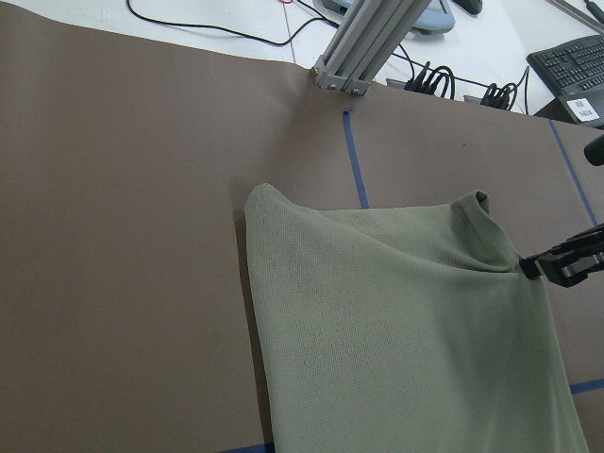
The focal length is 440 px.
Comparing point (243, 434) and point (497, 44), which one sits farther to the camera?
point (497, 44)

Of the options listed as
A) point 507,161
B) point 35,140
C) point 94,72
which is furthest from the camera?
point 507,161

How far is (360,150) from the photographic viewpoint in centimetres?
51.3

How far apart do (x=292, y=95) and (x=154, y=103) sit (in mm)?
157

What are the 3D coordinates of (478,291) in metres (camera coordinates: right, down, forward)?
(0.194, 0.068, 0.484)

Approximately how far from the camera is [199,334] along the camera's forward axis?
0.351m

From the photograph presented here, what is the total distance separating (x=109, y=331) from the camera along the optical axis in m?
0.326

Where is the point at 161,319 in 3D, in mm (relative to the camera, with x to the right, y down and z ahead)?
(-110, 71, 344)

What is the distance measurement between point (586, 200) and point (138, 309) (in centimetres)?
64.9

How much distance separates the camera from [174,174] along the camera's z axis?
40.3 centimetres

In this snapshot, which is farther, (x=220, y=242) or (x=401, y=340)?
(x=401, y=340)

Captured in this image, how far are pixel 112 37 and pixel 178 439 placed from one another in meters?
0.381

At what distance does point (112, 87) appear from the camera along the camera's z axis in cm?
41.7

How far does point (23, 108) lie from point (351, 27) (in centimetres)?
32.1

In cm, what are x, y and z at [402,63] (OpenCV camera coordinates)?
(17.8, -29.4, 78.1)

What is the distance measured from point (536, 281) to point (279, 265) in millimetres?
330

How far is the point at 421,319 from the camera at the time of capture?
44.1 cm

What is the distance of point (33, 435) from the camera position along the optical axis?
281 mm

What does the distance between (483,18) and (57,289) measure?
1.029 metres

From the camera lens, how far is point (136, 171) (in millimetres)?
389

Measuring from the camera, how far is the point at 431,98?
24.11 inches

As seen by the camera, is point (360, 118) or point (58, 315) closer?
point (58, 315)

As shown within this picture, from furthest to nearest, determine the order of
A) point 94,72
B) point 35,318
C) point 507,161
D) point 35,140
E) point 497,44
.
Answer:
1. point 497,44
2. point 507,161
3. point 94,72
4. point 35,140
5. point 35,318
